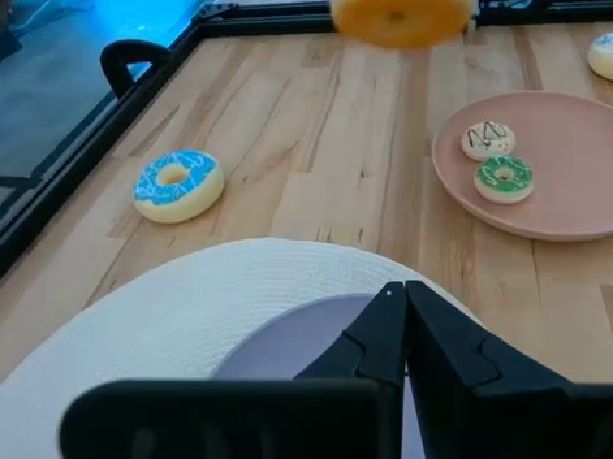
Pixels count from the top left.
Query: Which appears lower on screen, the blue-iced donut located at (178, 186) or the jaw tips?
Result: the jaw tips
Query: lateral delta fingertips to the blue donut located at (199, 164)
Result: left: 0.170 metres
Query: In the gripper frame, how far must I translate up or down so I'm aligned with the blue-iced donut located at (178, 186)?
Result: down: 0.037 metres
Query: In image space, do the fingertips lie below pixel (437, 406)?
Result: no
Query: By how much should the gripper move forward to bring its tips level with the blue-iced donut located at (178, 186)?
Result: about 0.269 metres
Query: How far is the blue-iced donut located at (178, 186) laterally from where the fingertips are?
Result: left: 0.181 metres
